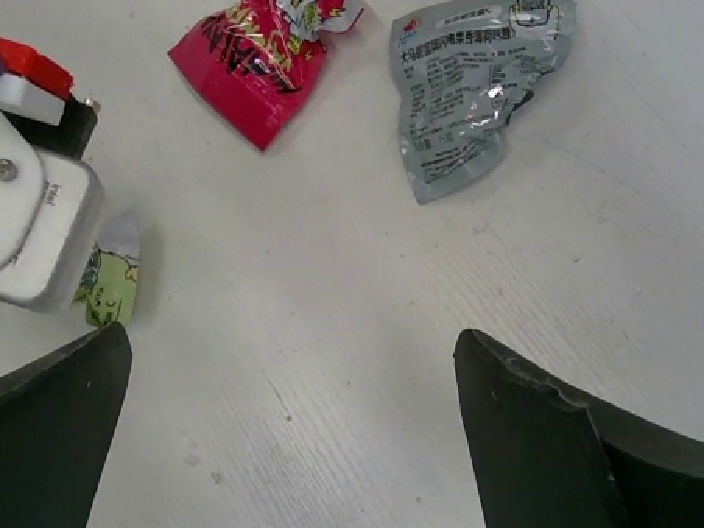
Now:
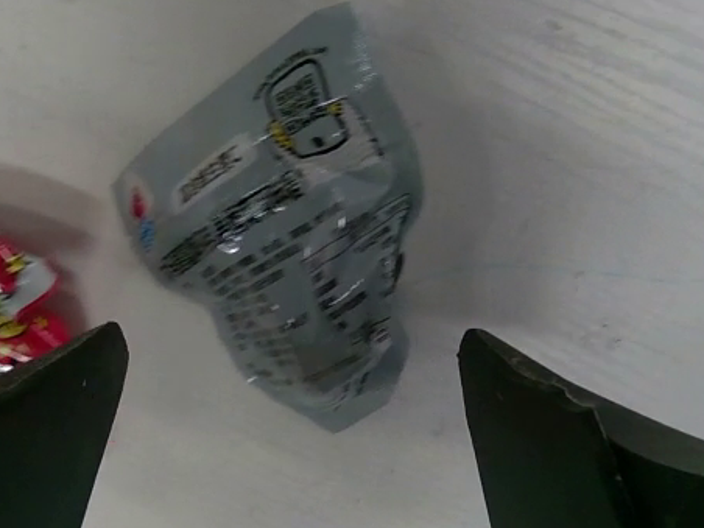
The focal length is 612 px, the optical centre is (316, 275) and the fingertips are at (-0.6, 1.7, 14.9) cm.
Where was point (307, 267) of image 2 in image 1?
[492, 68]
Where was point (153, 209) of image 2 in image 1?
[422, 25]
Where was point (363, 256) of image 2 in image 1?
[522, 73]
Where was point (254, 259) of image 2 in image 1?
[467, 55]
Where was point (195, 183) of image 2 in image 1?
[458, 17]
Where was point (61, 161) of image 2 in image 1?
out of view
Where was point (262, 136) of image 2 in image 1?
[508, 7]
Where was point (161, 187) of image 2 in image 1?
[433, 18]
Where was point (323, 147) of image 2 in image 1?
[532, 23]
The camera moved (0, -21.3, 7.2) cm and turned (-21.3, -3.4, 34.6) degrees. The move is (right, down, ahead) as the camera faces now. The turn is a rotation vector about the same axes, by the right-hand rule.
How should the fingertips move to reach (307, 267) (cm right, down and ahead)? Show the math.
In image 1: (492, 68)
Lens distortion: small
Without the rotation = (492, 68) rotated by (21.3, 3.4, -34.6) degrees = (310, -333)
Parallax in y = -333 - 267 = -600 px
Pixels from centre = -333 - 275 = -608 px
Depth = (focal length · move down - pixels from centre · move ahead) / parallax = (612 · (-21.3) - (-608) · 7.2) / (-600) = (-13035.6 - (-4377.6)) / (-600) = -8658 / (-600) = 14.4 cm
Right of the camera = (x - centre x) · depth / focal length = (307 - 316) · 14.4 / 612 = -0.2 cm
Down from the camera = (y - centre y) · depth / focal length = (267 - 275) · 14.4 / 612 = -0.2 cm
Offset = (right, down, depth) - fingertips = (-0.2, -0.2, 14.4) - (-0.6, 1.7, 14.9) = (0.4, -1.9, -0.5) cm
Would closing now pinch that exact spot? maybe
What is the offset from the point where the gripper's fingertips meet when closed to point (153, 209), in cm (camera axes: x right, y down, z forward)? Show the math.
In image 1: (422, 25)
Lens distortion: small
Without the rotation = (422, 25) rotated by (21.3, 3.4, -34.6) degrees = (204, -330)
Parallax in y = -330 - 209 = -539 px
Pixels from centre = -330 - 275 = -605 px
Depth = (focal length · move down - pixels from centre · move ahead) / parallax = (612 · (-21.3) - (-605) · 7.2) / (-539) = (-13035.6 - (-4356)) / (-539) = -8679.6 / (-539) = 16.1 cm
Right of the camera = (x - centre x) · depth / focal length = (153 - 316) · 16.1 / 612 = -4.3 cm
Down from the camera = (y - centre y) · depth / focal length = (209 - 275) · 16.1 / 612 = -1.7 cm
Offset = (right, down, depth) - fingertips = (-4.3, -1.7, 16.1) - (-0.6, 1.7, 14.9) = (-3.7, -3.4, 1.2) cm
Would closing now pinch that exact spot? no
